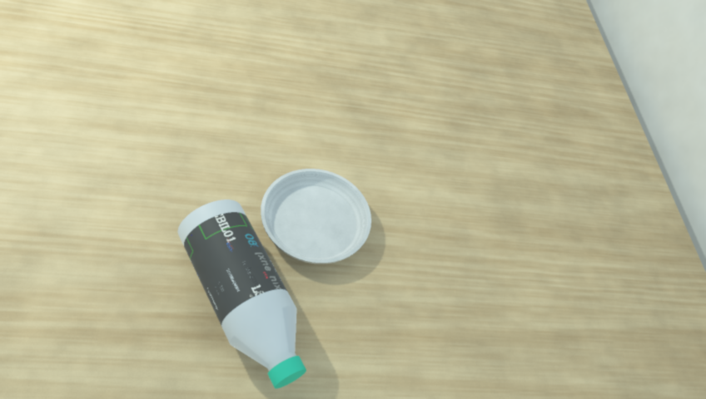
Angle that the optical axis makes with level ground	53°
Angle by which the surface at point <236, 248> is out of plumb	86°
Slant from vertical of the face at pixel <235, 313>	45°
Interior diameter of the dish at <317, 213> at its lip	0.110 metres
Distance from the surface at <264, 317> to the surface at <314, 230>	0.145 metres
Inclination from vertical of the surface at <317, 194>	90°
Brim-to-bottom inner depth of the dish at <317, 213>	0.014 metres
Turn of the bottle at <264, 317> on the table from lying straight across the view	59°
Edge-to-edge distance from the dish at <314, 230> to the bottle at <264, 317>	0.018 metres
